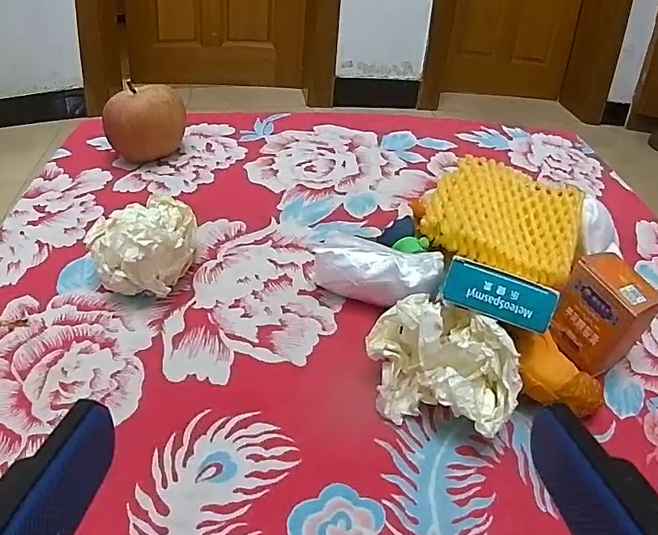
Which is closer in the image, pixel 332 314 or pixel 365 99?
pixel 332 314

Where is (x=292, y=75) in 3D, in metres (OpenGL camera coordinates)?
(-0.156, 0.812, -2.001)

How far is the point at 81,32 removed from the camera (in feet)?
5.074

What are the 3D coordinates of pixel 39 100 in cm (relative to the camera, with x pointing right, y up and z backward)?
(-116.3, 66.9, -167.6)

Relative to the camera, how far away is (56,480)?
7.8 cm

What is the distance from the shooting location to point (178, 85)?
2.026m

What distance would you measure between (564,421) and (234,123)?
428 millimetres

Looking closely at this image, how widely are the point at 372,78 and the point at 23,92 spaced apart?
1.423 metres

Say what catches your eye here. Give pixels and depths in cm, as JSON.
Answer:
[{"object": "orange box", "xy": [608, 314], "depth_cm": 22.2}, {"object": "white bag", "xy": [378, 273], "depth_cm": 26.0}, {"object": "red floral tablecloth", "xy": [252, 504], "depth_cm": 18.3}, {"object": "apple", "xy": [144, 123], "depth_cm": 36.0}, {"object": "teal box", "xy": [499, 295], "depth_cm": 20.2}, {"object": "crumpled paper ball", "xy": [446, 362], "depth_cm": 20.7}]

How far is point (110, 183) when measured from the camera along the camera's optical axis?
0.366 m

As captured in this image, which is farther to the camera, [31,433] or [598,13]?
[598,13]

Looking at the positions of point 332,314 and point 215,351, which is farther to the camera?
point 332,314

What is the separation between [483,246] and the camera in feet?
0.864

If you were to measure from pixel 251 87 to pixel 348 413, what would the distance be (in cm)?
200.9

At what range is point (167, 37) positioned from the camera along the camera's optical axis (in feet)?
6.253

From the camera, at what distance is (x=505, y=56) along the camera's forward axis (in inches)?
82.68

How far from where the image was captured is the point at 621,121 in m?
2.143

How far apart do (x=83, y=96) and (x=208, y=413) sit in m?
1.904
